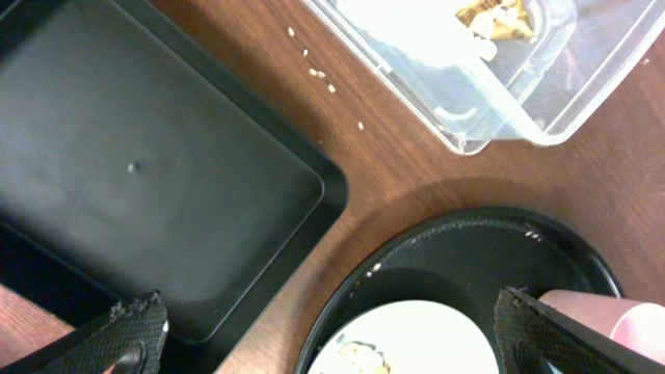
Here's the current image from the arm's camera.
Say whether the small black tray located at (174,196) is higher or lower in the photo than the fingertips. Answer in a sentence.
In the photo, the small black tray located at (174,196) appears higher than the fingertips.

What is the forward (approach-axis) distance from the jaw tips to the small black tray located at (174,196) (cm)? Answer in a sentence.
The fingertips would come level with the small black tray located at (174,196) after a forward move of 15.4 cm.

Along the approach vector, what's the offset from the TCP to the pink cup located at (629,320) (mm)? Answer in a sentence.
The approach-axis offset between the TCP and the pink cup located at (629,320) is 123 mm.

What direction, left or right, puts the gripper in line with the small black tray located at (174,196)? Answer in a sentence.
Compared with the jaws, the small black tray located at (174,196) is off to the left.

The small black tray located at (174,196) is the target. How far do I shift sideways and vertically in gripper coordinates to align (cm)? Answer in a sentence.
To center the small black tray located at (174,196) on the tool axis, the gripper moves 12.0 cm to the left and 4.6 cm down.

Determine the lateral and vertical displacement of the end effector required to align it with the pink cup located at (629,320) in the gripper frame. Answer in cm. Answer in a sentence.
The sideways and vertical offset from the gripper's axis to the pink cup located at (629,320) is 23.7 cm to the right and 14.1 cm down.

